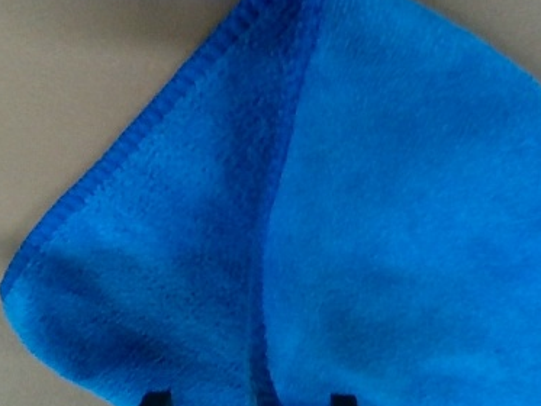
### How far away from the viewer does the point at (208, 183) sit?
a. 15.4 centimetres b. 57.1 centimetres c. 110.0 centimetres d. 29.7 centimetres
a. 15.4 centimetres

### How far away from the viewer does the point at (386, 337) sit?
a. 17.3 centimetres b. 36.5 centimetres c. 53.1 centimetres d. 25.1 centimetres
a. 17.3 centimetres

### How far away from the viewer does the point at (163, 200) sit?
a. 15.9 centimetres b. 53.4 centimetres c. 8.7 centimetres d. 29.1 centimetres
a. 15.9 centimetres

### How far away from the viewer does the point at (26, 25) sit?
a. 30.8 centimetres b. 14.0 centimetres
b. 14.0 centimetres

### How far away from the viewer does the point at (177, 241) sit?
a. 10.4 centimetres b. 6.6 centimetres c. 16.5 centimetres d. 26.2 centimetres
c. 16.5 centimetres

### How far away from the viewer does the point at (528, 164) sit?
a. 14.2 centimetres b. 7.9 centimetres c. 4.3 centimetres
a. 14.2 centimetres

